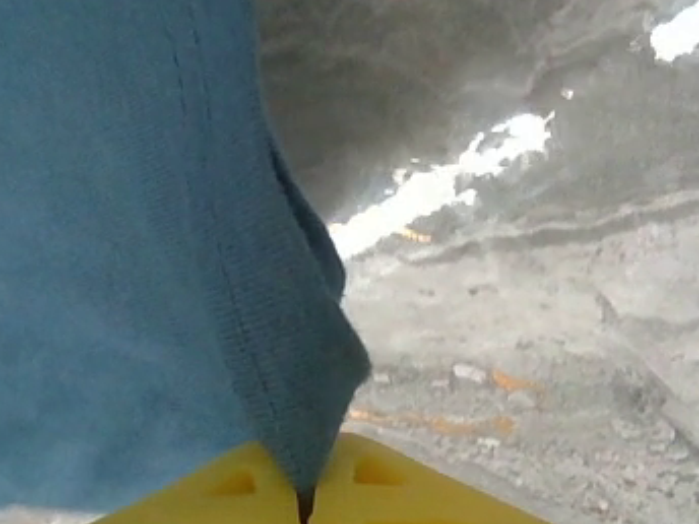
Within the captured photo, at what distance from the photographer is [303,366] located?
88 millimetres

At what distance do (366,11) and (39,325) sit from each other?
8.6 centimetres

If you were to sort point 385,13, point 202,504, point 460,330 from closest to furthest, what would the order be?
1. point 202,504
2. point 385,13
3. point 460,330

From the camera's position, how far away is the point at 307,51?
117mm

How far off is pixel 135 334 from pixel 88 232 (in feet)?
0.072

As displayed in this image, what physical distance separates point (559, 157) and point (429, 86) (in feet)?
0.076

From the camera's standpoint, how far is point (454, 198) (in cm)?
12.8

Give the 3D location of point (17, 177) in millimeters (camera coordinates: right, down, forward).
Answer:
(-57, -14, 132)

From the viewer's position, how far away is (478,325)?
0.142 metres

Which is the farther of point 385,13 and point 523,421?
point 523,421

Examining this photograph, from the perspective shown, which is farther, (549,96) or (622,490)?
(622,490)

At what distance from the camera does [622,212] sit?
0.128m

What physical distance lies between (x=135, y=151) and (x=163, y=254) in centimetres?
1.9

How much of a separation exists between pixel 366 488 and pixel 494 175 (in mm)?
62

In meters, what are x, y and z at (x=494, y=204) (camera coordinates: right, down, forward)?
(0.023, -0.009, 0.129)

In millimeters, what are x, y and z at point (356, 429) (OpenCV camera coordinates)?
(1, 32, 157)

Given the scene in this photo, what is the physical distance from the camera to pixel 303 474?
84 mm

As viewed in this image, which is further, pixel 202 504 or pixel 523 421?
pixel 523 421

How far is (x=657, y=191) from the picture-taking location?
12.6 centimetres

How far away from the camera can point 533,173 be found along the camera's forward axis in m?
0.125

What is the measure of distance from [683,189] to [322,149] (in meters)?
0.056

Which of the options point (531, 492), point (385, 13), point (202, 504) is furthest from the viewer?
point (531, 492)

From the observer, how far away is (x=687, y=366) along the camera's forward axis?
0.144 m
